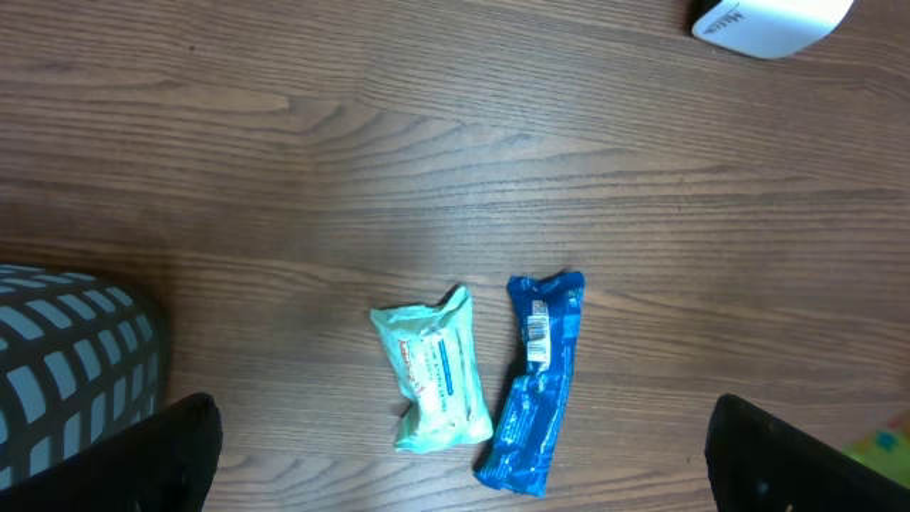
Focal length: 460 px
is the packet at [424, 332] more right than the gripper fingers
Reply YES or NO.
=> NO
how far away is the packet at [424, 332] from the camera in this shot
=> About 13.7 in
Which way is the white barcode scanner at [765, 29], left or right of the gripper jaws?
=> Right
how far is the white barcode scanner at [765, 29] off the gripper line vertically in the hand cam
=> Up: 3.0 in
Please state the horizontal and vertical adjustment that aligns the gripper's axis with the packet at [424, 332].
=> Left: 1.0 in / down: 5.2 in
